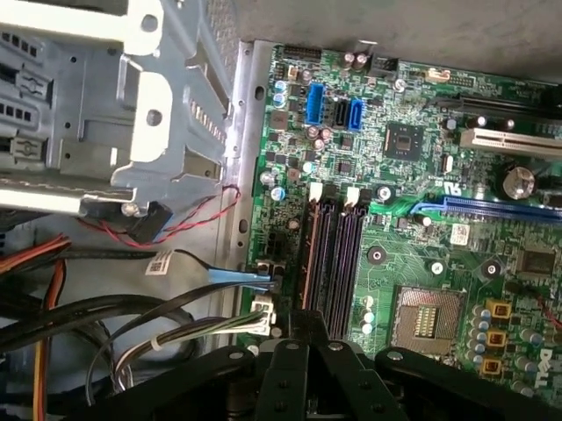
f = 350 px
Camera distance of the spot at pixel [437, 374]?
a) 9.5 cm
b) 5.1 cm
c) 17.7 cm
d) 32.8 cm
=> a
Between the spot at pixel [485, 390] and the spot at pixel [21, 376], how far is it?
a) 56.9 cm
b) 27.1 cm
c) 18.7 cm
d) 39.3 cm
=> b
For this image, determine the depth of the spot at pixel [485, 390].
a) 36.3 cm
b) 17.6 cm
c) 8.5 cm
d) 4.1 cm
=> c
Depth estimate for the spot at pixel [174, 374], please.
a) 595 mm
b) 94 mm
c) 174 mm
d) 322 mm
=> b
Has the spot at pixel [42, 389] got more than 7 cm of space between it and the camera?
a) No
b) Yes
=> b
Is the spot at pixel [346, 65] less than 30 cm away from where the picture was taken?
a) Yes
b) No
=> a
